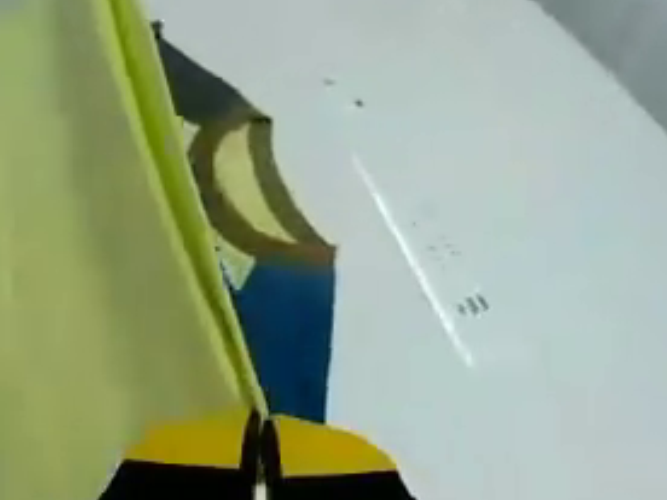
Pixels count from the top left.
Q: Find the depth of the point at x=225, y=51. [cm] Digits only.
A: 41.3
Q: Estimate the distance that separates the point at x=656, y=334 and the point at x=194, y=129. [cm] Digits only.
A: 42.3
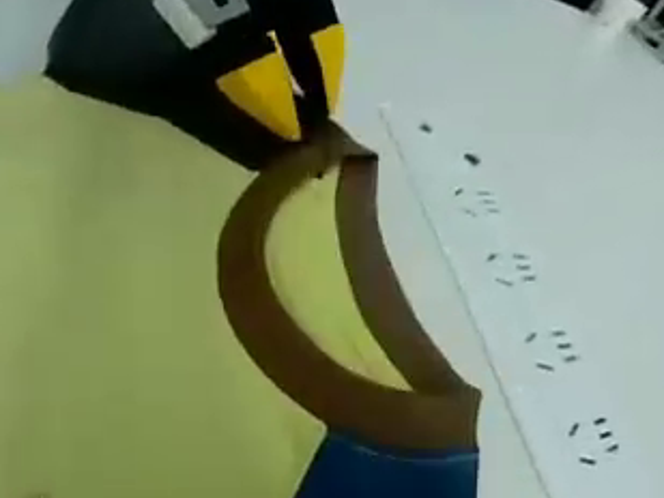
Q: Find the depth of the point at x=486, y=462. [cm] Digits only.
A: 13.0
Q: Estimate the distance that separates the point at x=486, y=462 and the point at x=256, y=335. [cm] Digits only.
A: 8.7
